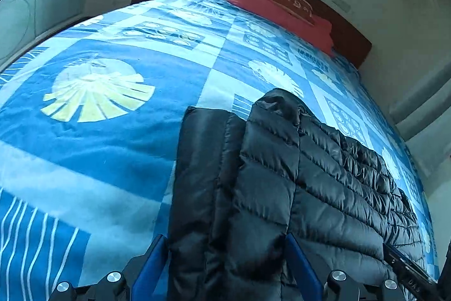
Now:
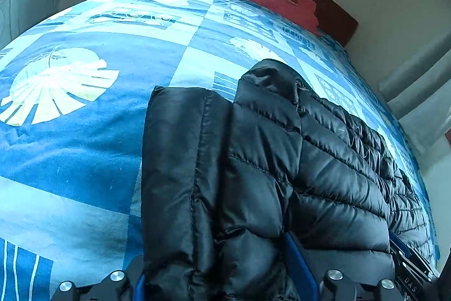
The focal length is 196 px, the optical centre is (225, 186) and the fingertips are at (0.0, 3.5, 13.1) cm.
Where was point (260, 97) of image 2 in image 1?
[268, 118]
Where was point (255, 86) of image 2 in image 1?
[264, 110]
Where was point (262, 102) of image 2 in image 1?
[269, 122]
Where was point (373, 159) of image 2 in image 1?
[368, 176]
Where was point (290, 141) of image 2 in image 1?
[290, 152]
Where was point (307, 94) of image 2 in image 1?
[307, 119]
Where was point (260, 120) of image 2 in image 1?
[267, 134]
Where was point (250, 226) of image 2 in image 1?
[257, 218]
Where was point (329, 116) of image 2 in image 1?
[325, 139]
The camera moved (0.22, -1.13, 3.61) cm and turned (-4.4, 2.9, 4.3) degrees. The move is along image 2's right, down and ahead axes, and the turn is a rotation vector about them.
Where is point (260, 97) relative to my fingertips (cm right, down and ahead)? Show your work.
Same point in image 1: (268, 118)
Lens distortion: small
Without the rotation = (268, 118) rotated by (4.4, -2.9, -4.3) degrees = (253, 99)
Parallax in x = 253 - 260 = -7 px, too small to triangulate
Estimated depth ~ 12.1 cm
Right of the camera ~ 2.4 cm
Down from the camera ~ -6.0 cm
From the fingertips = (right, down, depth) - fingertips = (2.4, -6.0, 12.1) - (0.0, 3.5, 13.1) = (2.4, -9.5, -1.0) cm
Between the fingers? no
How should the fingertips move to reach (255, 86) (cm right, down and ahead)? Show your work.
Same point in image 1: (264, 110)
Lens distortion: too large to triangulate
Estimated depth ~ 12.4 cm
Right of the camera ~ 2.1 cm
Down from the camera ~ -7.1 cm
From the fingertips = (right, down, depth) - fingertips = (2.1, -7.1, 12.4) - (0.0, 3.5, 13.1) = (2.1, -10.6, -0.7) cm
Between the fingers? no
